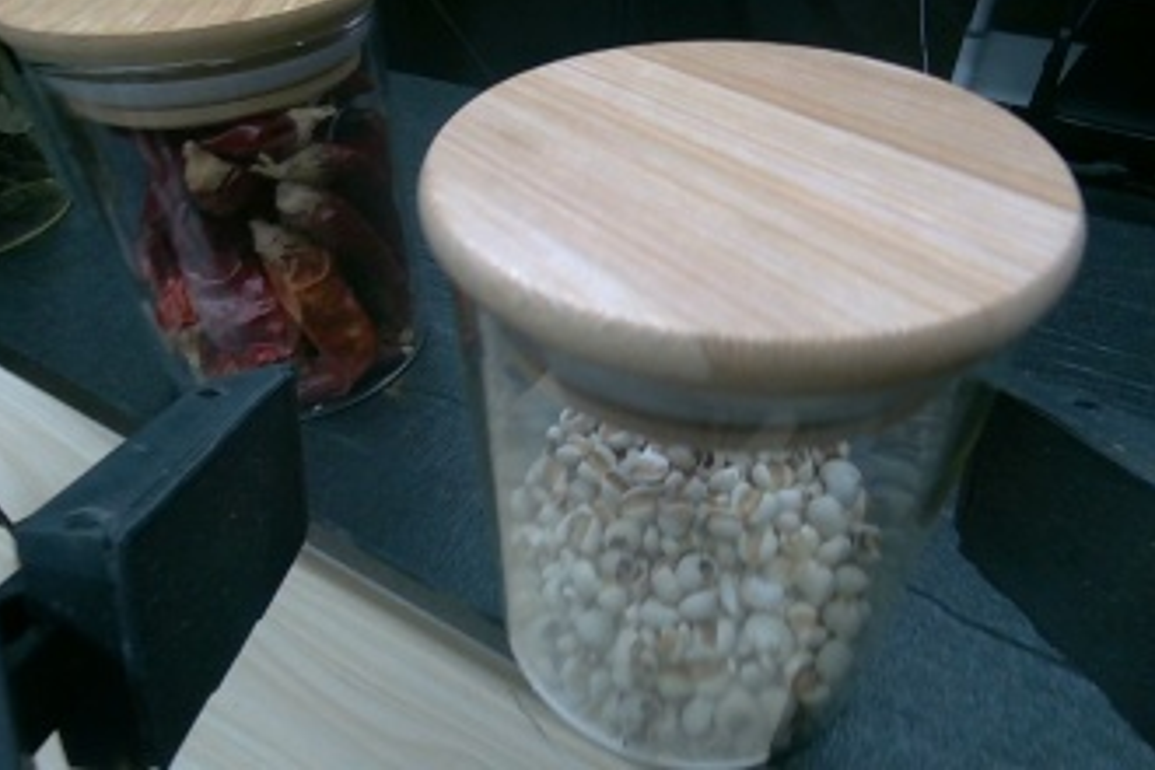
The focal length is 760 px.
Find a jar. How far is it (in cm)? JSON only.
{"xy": [754, 229], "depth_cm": 6.9}
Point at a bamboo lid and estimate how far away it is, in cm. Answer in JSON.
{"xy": [201, 1], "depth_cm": 12.8}
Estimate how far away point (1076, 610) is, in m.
0.07
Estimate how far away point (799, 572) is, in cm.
9.0
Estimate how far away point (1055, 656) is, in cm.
12.5
